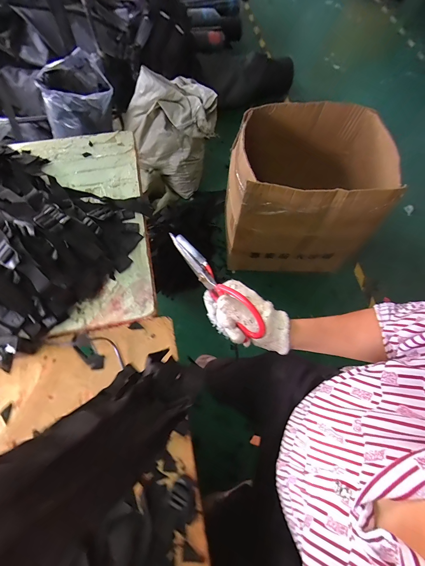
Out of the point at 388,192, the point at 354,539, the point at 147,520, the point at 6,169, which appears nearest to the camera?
the point at 354,539

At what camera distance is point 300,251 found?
115.5 centimetres

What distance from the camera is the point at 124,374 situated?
1.148 feet

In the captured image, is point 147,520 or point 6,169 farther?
point 6,169

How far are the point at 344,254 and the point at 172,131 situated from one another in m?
0.927

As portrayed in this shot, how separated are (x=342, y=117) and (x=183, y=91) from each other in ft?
2.020

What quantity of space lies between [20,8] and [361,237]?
195.4cm

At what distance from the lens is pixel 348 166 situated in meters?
1.202

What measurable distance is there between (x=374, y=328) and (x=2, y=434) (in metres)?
0.603

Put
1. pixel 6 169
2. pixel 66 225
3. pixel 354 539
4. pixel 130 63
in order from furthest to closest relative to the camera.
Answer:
pixel 130 63, pixel 6 169, pixel 66 225, pixel 354 539

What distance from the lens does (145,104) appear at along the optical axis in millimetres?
1115

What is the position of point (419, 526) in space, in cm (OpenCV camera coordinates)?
(14.6, 17.3, 19.0)

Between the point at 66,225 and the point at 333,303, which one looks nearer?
the point at 66,225

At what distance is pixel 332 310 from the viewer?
134.6 cm

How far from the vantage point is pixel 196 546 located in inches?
15.43

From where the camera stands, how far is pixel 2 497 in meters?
0.115

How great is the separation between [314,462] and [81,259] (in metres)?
0.463

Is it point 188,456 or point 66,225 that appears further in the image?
point 66,225

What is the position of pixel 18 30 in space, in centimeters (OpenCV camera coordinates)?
(-95.7, -124.7, 132.6)

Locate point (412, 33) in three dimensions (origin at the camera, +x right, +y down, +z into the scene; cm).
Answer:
(91.1, -113.8, 122.3)

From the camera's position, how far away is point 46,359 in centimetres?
48.1

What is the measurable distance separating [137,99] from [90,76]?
217 millimetres

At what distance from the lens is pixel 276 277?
136.7cm
